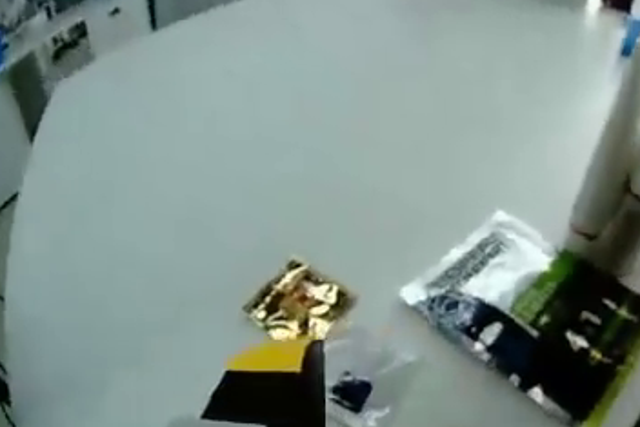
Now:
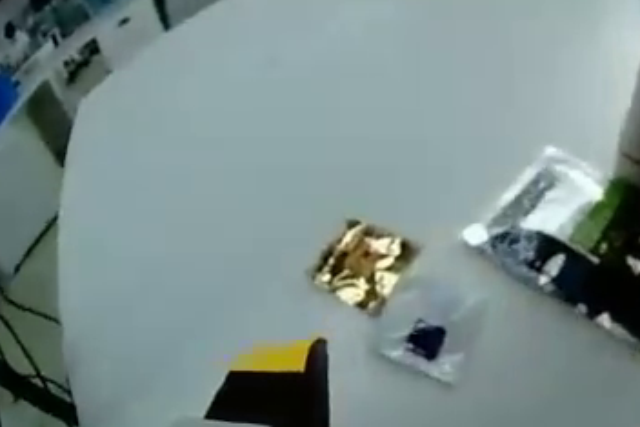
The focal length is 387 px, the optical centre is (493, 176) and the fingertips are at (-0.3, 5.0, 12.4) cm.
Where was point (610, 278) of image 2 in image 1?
[546, 352]
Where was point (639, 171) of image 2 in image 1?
[589, 246]
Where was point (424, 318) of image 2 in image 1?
[351, 371]
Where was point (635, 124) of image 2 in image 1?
[589, 198]
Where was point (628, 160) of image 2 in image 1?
[578, 234]
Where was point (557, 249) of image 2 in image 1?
[495, 318]
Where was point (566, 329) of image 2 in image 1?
[496, 399]
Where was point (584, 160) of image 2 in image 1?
[534, 229]
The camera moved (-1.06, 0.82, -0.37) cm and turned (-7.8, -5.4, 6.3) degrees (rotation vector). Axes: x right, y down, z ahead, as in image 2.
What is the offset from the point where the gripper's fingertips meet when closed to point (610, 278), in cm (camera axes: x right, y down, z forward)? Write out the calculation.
Match in image 1: (546, 352)
Lens distortion: too large to triangulate
Depth by eye ≈ 24.6 cm
Right of the camera ≈ 7.8 cm
Down from the camera ≈ 6.9 cm
Offset = (right, down, depth) - fingertips = (7.8, 6.9, 24.6) - (-0.3, 5.0, 12.4) = (8.1, 1.9, 12.2) cm
Between the fingers? no
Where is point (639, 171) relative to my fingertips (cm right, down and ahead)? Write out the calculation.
Match in image 1: (589, 246)
Lens distortion: too large to triangulate
Depth by eye ≈ 28.1 cm
Right of the camera ≈ 11.1 cm
Down from the camera ≈ -0.4 cm
Offset = (right, down, depth) - fingertips = (11.1, -0.4, 28.1) - (-0.3, 5.0, 12.4) = (11.4, -5.4, 15.7) cm
Between the fingers? no
